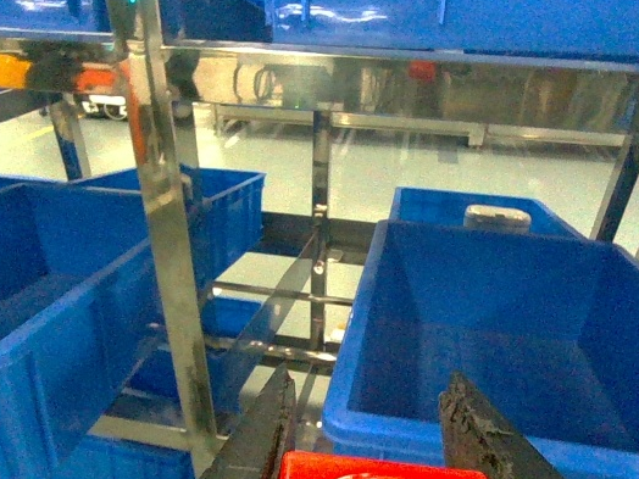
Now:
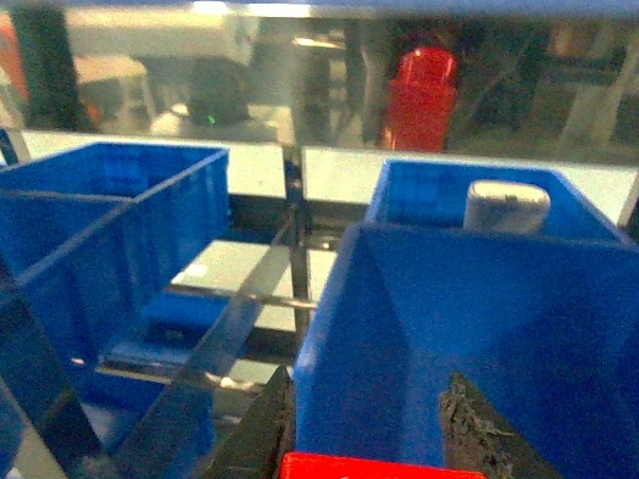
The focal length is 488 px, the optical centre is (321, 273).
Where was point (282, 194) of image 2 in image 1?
[308, 213]
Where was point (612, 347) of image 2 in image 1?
[579, 322]
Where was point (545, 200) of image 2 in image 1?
[527, 218]
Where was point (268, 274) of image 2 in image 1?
[298, 276]
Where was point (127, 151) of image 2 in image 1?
hidden
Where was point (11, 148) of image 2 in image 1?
[77, 167]
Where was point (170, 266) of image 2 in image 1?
[221, 263]
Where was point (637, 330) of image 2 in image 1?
[596, 306]
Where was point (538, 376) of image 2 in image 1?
[523, 343]
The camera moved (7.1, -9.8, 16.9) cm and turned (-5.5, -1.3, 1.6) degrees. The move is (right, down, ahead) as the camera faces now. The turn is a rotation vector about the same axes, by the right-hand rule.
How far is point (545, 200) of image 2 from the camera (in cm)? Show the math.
Match in image 1: (527, 218)
Lens distortion: small
With the camera's turn undone = (527, 218) rotated by (5.5, 1.3, -1.6) degrees = (541, 163)
Shift in y = 163 - 200 = -37 px
Pixels from centre = 163 - 273 = -110 px
Depth = (focal length * move down - pixels from centre * move ahead) / shift = (488 * (-9.8) - (-110) * 16.9) / (-37) = (-4782.4 - (-1859)) / (-37) = -2923.4 / (-37) = 79.0 cm
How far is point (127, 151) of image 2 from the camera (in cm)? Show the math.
Match in image 1: hidden, so can't triangulate
Depth ≈ 105.5 cm
